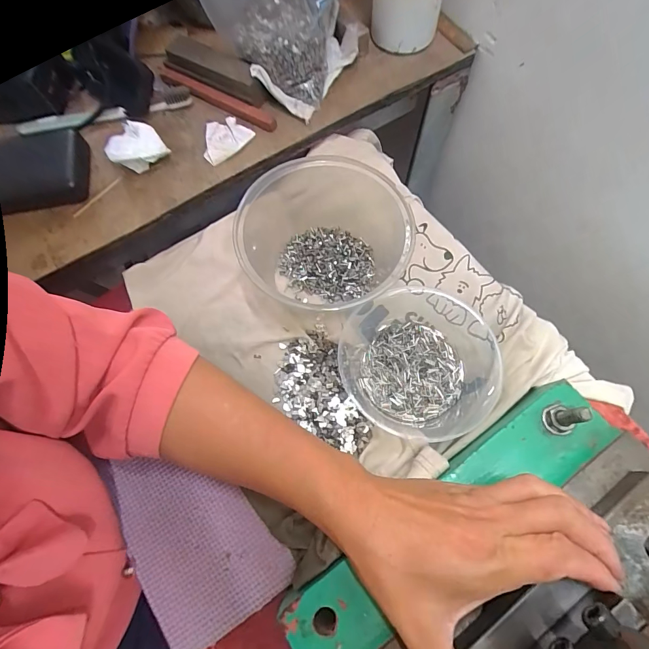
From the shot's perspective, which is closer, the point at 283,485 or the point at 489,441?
the point at 283,485

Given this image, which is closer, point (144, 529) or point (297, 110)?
point (144, 529)

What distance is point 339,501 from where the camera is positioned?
0.214m

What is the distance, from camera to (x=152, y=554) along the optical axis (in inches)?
11.79

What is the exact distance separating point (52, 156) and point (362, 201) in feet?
0.989

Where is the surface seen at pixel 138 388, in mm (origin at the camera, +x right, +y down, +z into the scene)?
(-118, 41, 241)

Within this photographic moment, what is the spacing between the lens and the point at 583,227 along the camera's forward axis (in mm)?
447

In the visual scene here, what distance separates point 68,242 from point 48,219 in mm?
38

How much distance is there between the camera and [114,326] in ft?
0.858

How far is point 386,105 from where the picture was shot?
0.426 metres

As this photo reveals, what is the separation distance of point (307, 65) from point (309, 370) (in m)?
0.301

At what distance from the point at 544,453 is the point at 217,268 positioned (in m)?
0.313

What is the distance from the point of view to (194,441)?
9.54 inches

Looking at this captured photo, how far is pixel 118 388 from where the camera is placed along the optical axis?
0.238 metres

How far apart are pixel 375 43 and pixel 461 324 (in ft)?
1.101

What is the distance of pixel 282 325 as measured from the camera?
355mm

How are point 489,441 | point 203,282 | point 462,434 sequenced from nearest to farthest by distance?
point 489,441 < point 462,434 < point 203,282

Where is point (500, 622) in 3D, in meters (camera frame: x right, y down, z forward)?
(0.096, 0.163, 0.208)

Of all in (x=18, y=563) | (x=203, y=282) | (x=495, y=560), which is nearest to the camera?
(x=495, y=560)

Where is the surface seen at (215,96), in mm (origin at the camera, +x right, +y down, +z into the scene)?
(-116, -242, 405)

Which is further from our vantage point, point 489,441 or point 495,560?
point 489,441

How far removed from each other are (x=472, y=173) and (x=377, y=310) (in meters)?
0.284

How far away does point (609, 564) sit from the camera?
19.9 centimetres
